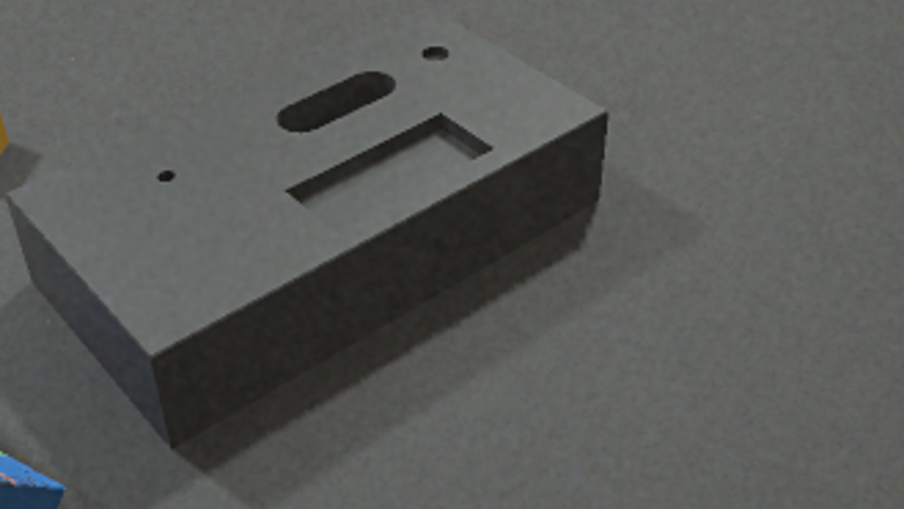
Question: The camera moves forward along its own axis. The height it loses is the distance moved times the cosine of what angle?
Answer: About 48 degrees.

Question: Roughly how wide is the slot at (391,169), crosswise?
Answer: About 2 cm.

